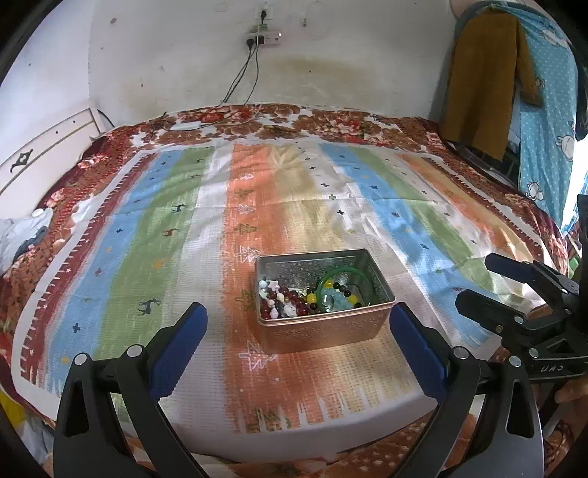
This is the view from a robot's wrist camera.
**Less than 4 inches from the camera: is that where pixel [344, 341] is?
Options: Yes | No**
No

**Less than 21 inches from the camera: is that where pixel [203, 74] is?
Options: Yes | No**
No

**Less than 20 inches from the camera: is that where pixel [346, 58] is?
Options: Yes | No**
No

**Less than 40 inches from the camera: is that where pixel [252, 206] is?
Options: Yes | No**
Yes

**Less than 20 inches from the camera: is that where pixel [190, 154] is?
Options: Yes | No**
No

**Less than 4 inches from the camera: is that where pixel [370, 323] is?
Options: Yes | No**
No

